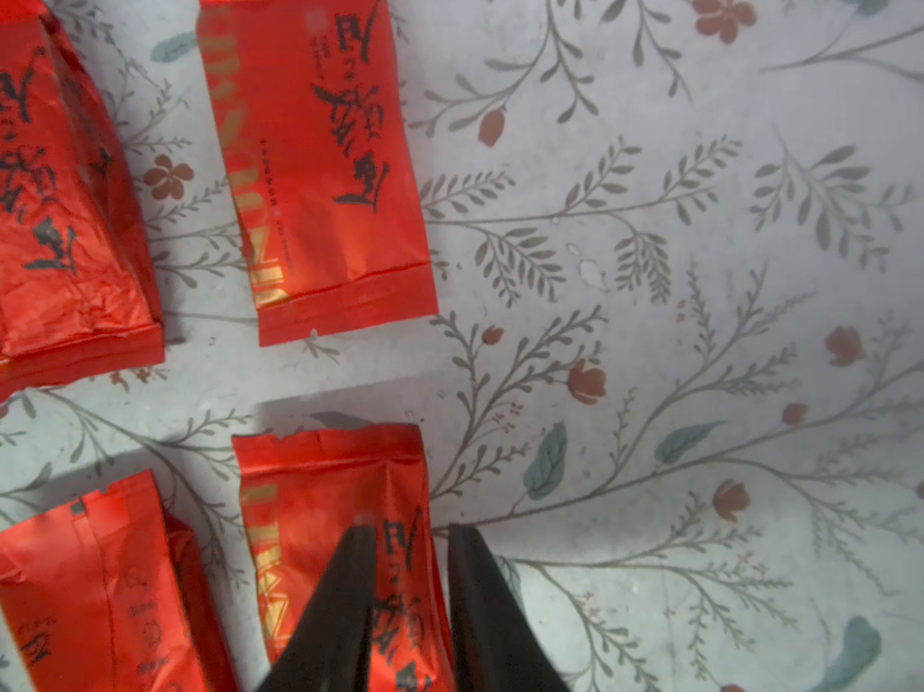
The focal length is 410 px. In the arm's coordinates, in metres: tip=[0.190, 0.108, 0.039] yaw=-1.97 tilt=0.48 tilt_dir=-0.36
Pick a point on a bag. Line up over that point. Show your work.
Bag: pixel (295, 36)
Spot straight below the gripper: (413, 526)
Offset right in the image ≈ -0.034 m
Offset up in the image ≈ 0.124 m
Image right, in the arm's axes = (cos(yaw), sin(yaw)) = (cos(-1.97), sin(-1.97)) = (-0.389, -0.921)
Image up, in the arm's axes = (-sin(yaw), cos(yaw)) = (0.921, -0.389)
Move = offset right × image right + offset up × image up = -0.034 × (-0.389, -0.921) + 0.124 × (0.921, -0.389) = (0.127, -0.017) m
Goal = tip + move = (0.190, 0.108) + (0.127, -0.017) = (0.317, 0.091) m
Distance to move = √(0.127² + (-0.017)²) = 0.128 m
Lined up to begin with (within 0.02 m)? 0.128 ≥ 0.02, so no
